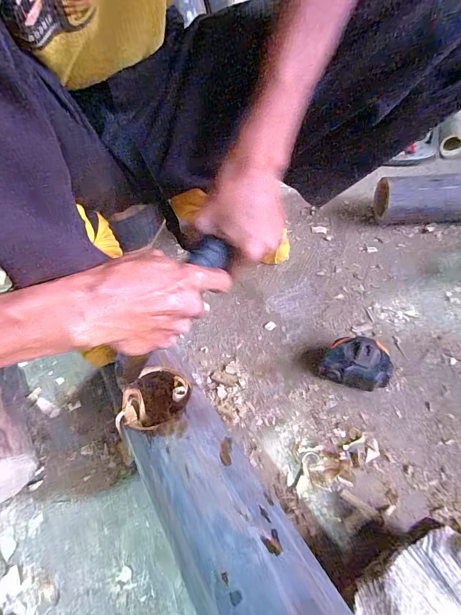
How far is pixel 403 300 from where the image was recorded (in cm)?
47.2

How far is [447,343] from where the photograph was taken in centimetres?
41.5

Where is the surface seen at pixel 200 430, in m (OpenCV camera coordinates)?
(-0.023, 0.093, 0.261)

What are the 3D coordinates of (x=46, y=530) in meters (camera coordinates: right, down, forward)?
(-0.170, 0.205, 0.316)

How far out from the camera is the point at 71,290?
0.742ft

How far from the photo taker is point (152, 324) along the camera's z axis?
0.854ft

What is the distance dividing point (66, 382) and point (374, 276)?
0.448m

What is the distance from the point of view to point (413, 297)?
476 millimetres

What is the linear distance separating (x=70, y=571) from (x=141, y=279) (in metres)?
0.259

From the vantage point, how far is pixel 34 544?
1.012ft

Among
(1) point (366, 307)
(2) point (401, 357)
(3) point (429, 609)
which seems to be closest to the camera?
(3) point (429, 609)

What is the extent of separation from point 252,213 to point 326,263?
0.273 meters

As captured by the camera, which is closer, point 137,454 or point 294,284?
point 137,454

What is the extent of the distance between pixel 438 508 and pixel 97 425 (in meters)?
0.342

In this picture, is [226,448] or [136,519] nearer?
[226,448]

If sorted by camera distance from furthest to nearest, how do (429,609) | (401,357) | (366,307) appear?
(366,307) → (401,357) → (429,609)

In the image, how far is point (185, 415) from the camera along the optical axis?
0.271 metres

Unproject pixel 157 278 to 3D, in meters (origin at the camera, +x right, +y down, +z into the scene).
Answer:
(-0.054, -0.022, 0.257)

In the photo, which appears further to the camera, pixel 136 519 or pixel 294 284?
pixel 294 284

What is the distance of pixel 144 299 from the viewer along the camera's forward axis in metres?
0.250

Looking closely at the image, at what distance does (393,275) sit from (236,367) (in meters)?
0.273

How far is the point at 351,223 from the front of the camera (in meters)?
0.611

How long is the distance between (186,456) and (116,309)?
115mm
